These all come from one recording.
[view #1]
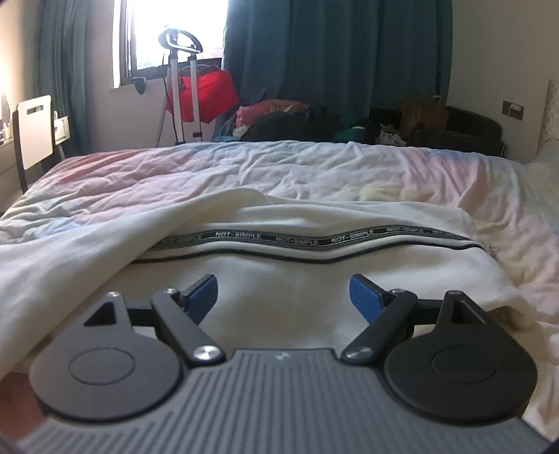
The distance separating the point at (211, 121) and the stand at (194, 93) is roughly 21.1 cm.
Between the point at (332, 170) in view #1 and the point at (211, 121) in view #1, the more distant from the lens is the point at (211, 121) in view #1.
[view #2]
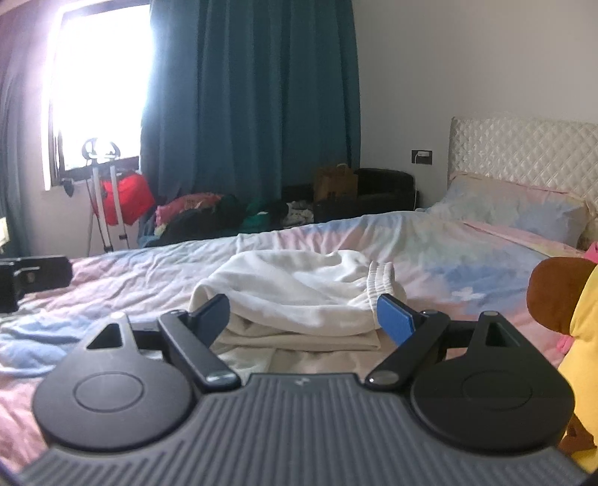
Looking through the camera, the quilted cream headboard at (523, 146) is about 84.1 cm away.
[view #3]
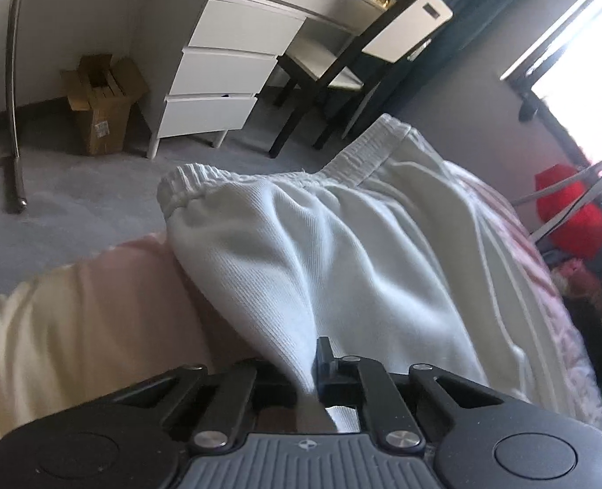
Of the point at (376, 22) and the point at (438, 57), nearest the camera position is the point at (376, 22).
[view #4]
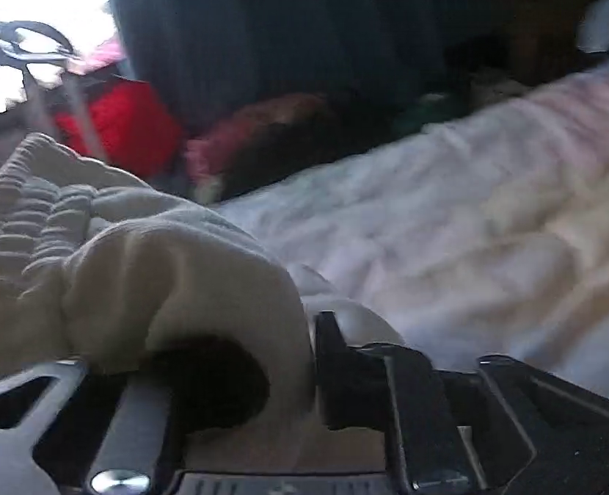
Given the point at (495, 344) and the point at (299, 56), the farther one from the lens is the point at (299, 56).
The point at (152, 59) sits 145.8 cm from the camera.
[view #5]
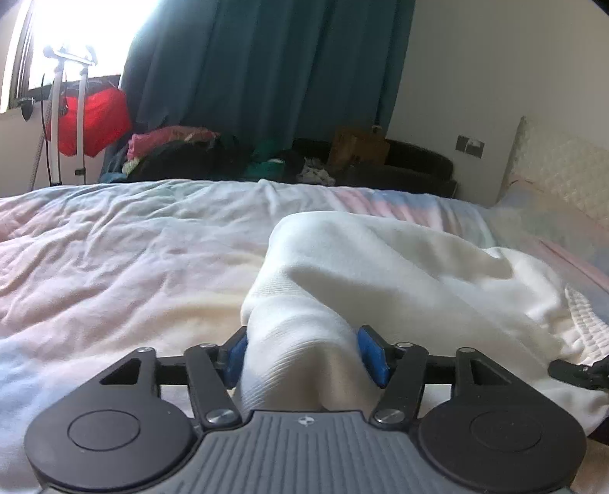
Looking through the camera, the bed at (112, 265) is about 24.6 cm away.
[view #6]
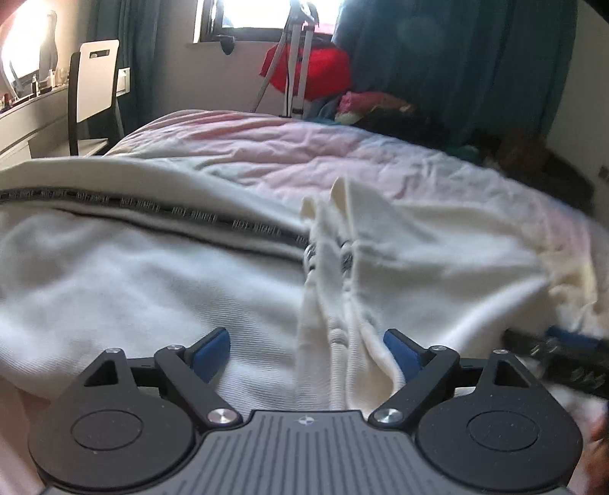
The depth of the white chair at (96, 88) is 79.9 cm.
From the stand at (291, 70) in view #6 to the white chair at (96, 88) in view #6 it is 87.1 cm.
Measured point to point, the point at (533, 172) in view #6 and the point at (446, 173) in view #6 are 92.1 cm apart.
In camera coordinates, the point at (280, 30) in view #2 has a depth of 158.2 cm.
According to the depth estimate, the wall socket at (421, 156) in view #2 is 147.7 cm from the camera.
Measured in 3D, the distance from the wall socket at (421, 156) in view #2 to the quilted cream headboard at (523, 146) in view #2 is 68.1 cm.
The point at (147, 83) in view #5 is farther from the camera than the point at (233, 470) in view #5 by 99.0 cm.
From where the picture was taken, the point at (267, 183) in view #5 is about 50.7 cm away.
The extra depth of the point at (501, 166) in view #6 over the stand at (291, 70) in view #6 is 33.2 cm.
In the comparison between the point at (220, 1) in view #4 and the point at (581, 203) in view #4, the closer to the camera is the point at (581, 203) in view #4.
